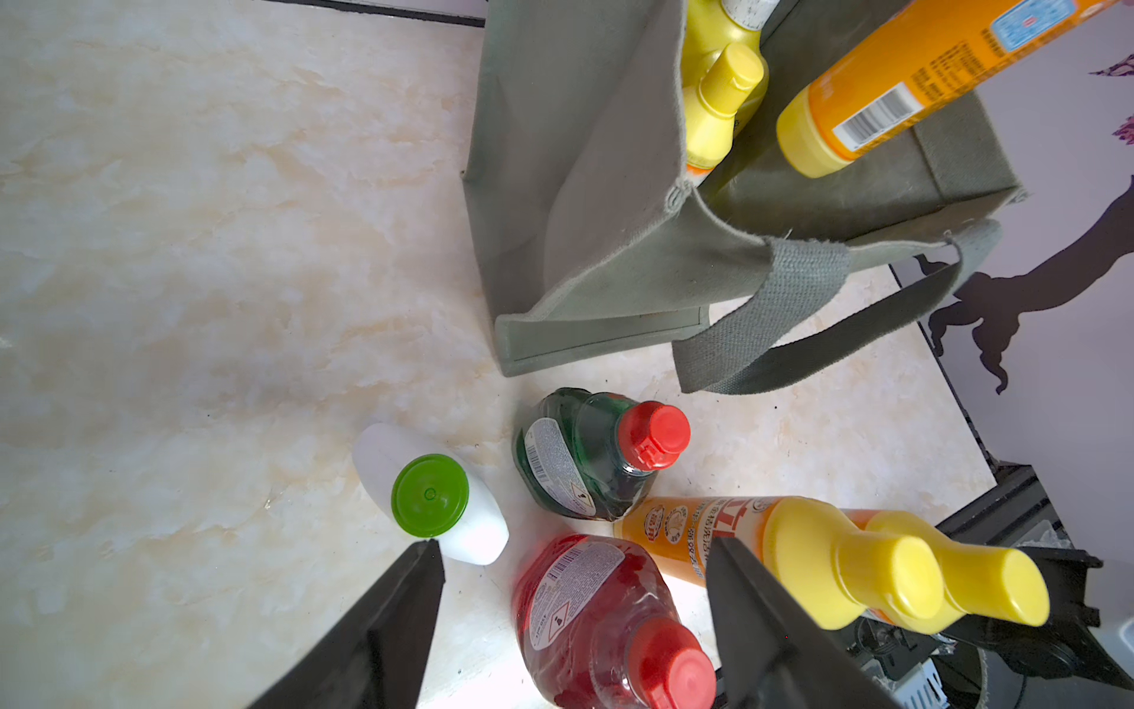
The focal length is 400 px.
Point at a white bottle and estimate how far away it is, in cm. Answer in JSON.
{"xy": [415, 478], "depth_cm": 14.7}
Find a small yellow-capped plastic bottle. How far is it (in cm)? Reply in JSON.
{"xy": [994, 579], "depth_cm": 17.2}
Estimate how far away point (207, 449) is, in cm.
28.1
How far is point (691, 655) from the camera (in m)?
0.149
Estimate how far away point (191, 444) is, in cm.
27.8
